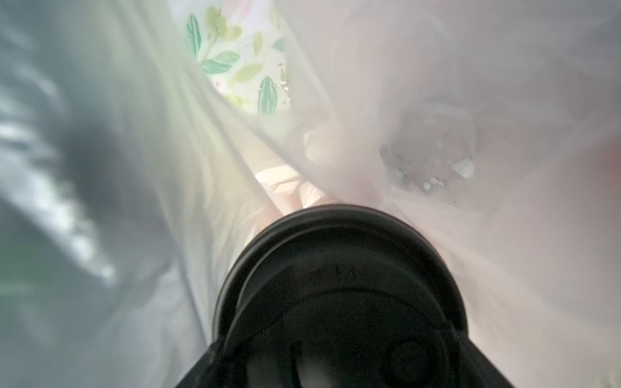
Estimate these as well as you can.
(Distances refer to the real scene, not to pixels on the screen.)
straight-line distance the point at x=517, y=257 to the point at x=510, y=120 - 11.8 cm
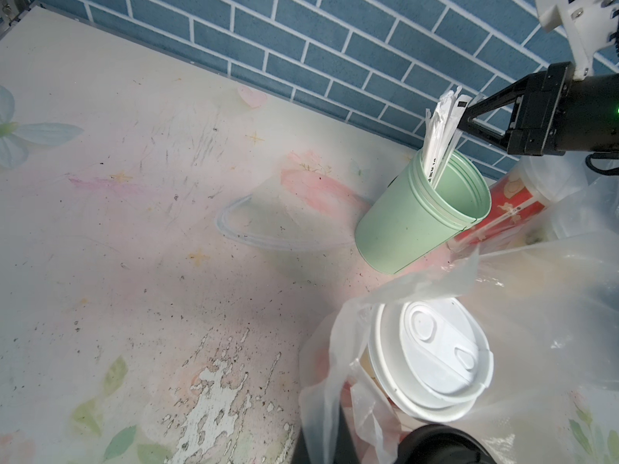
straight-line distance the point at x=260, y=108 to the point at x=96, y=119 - 22.7 cm
